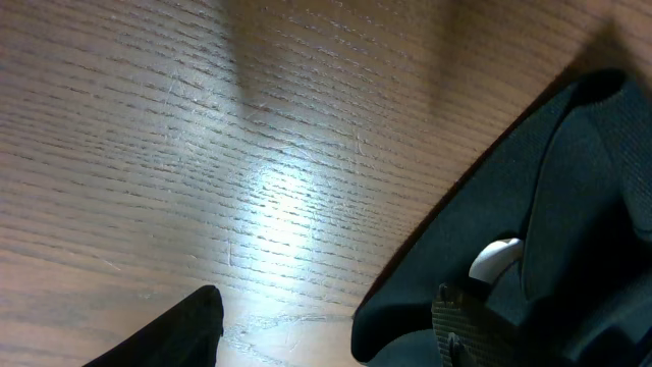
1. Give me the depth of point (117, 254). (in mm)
150
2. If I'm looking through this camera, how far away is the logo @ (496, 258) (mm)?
164
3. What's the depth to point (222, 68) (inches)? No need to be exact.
4
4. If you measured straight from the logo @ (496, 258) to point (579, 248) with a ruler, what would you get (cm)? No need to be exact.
4
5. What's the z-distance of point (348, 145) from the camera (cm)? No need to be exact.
13
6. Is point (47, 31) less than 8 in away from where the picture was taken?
Yes
